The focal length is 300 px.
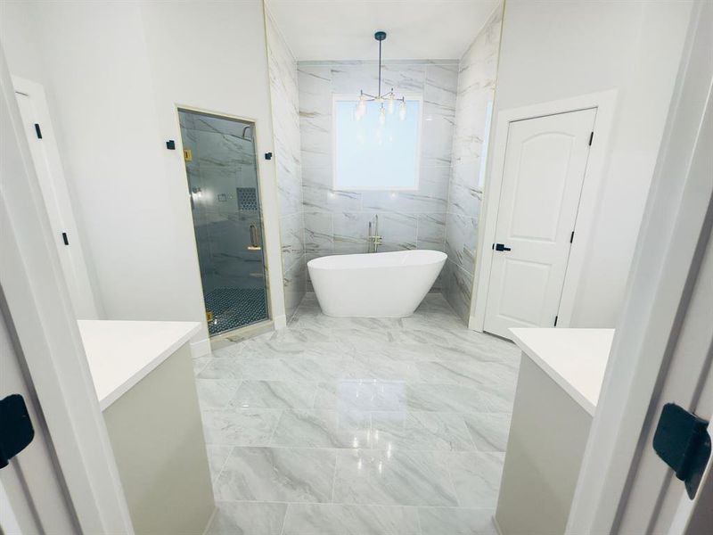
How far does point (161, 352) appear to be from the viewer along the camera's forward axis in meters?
1.00

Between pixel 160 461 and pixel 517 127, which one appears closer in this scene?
pixel 160 461

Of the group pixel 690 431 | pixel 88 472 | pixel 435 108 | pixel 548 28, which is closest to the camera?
pixel 690 431

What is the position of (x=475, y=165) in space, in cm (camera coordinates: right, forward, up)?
(129, 326, 111)

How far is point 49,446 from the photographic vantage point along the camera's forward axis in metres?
0.50

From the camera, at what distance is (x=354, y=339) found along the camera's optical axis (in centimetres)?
312

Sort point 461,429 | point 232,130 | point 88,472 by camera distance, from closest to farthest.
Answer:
1. point 88,472
2. point 461,429
3. point 232,130

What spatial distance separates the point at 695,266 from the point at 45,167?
3.26 meters

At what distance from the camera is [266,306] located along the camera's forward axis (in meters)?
3.30

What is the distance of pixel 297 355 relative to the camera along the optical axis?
111 inches

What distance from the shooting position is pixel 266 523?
4.63ft

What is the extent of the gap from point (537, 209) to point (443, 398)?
1821 mm

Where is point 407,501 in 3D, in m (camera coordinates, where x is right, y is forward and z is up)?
(0.26, 1.51, -1.17)

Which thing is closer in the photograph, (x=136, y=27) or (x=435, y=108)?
(x=136, y=27)

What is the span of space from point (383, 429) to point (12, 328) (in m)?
1.91

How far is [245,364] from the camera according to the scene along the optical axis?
2660mm

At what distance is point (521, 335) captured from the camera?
3.82ft

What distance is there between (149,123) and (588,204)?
11.1ft

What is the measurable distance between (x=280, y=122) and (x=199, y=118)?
0.80 meters

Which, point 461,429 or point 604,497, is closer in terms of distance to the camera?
point 604,497

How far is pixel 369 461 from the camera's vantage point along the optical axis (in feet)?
5.65

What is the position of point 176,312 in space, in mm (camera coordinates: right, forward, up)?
(-1538, 2561, -384)

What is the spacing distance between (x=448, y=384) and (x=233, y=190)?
3037mm
